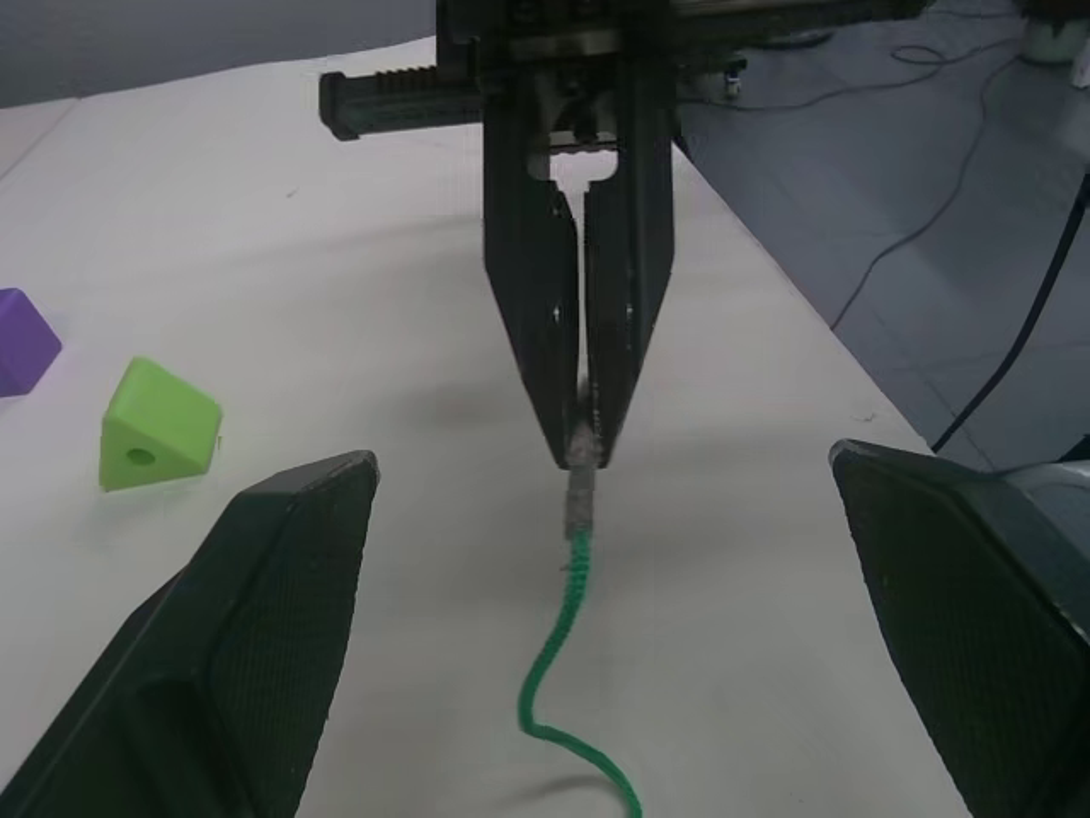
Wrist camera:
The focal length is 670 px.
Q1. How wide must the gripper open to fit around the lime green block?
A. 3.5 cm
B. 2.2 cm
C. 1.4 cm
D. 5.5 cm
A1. A

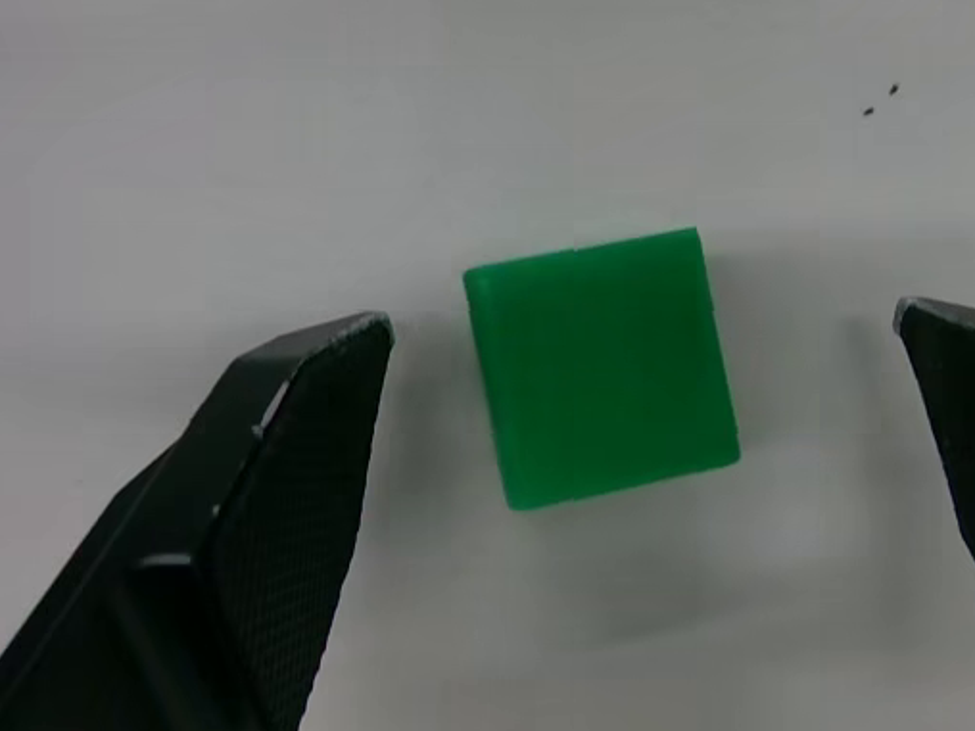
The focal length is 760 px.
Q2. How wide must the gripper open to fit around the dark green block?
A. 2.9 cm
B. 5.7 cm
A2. A

